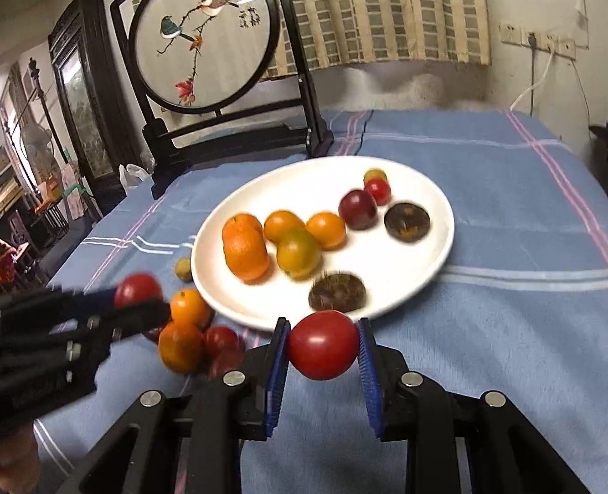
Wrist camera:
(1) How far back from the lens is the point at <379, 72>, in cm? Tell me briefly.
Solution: Depth: 88.1 centimeters.
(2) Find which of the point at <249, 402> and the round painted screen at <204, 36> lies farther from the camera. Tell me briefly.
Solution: I think the round painted screen at <204, 36>.
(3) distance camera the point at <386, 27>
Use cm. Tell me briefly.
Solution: I'd say 68.8 centimeters.
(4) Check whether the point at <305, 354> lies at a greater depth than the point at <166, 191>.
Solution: Nope
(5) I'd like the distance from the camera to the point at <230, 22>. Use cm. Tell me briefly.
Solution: 33.2 centimeters or so.
